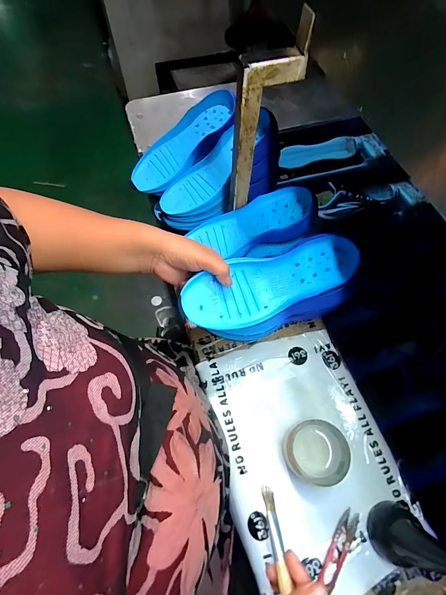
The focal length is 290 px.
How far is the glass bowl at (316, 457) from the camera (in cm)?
42.6
